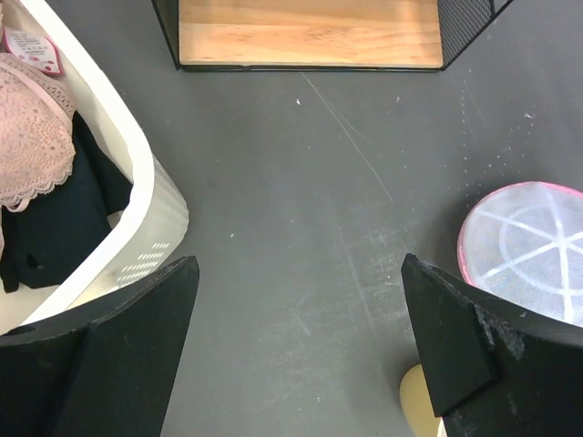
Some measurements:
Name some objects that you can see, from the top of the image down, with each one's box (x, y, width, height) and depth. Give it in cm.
- white plastic laundry basket: [0, 0, 189, 323], 22.5 cm
- black mesh wooden tray: [152, 0, 361, 71], 36.3 cm
- pink lace bra: [0, 53, 75, 158], 26.7 cm
- black cloth garment: [0, 113, 132, 178], 30.3 cm
- white mesh laundry bag: [458, 182, 125, 144], 31.4 cm
- yellow cylindrical object: [400, 365, 46, 72], 31.4 cm

